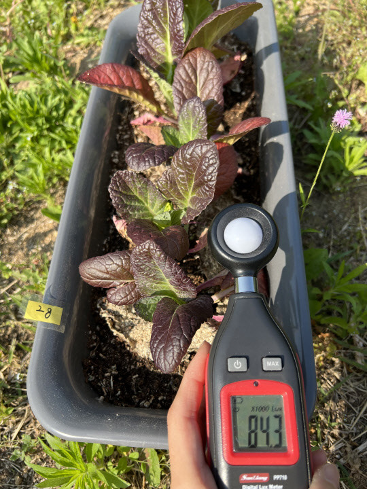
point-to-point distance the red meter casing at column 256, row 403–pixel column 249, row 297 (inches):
2.4
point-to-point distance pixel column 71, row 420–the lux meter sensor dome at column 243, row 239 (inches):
6.2
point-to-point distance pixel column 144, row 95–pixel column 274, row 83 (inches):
4.1
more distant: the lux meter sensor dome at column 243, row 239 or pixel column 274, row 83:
pixel column 274, row 83
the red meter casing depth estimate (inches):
13.4
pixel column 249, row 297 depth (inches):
14.0
